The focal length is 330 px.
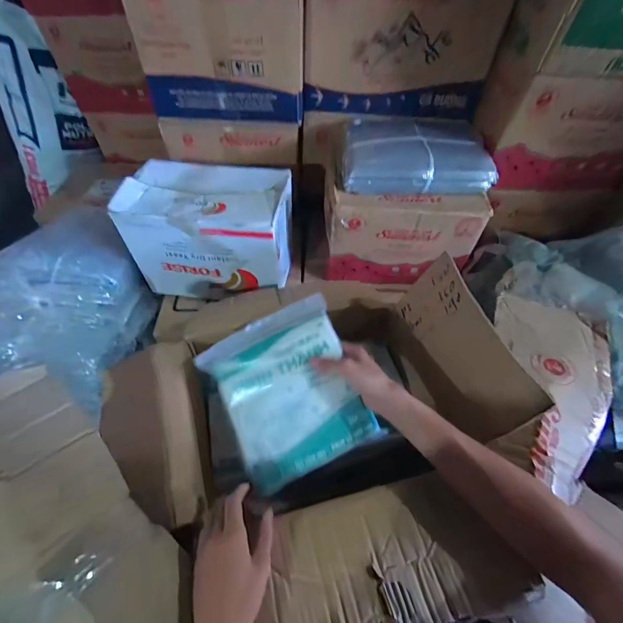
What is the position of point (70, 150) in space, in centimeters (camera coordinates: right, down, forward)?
(-90.4, -60.6, 125.8)

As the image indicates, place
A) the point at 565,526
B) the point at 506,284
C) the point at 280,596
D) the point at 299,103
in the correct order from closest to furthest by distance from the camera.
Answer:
the point at 565,526, the point at 280,596, the point at 299,103, the point at 506,284

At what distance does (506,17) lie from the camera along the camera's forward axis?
0.673 m

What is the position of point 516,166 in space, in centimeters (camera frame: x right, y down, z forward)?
(48.5, -34.4, 79.2)

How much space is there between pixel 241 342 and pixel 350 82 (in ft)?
2.157

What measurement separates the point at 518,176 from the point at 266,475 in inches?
33.74

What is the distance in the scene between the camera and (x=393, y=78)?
2.508 ft

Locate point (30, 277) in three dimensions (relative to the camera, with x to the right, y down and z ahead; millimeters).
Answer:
(-586, -71, 697)

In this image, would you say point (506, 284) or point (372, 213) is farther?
point (506, 284)

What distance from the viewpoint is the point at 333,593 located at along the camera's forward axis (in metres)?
0.377

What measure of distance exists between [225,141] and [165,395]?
64.7 cm

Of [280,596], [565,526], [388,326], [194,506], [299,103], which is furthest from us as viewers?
[299,103]

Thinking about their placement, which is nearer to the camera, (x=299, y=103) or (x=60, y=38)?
(x=299, y=103)

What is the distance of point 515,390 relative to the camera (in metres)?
0.423

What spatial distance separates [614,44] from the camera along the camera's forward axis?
1.791ft

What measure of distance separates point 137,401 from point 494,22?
0.979 meters

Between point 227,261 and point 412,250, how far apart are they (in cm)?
42.4

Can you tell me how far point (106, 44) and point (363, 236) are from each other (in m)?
0.877

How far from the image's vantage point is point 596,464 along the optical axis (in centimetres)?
95.0

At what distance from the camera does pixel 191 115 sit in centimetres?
79.8

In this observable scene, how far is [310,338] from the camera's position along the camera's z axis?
0.530m

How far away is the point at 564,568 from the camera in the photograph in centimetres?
33.9

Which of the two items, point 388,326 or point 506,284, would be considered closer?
point 388,326
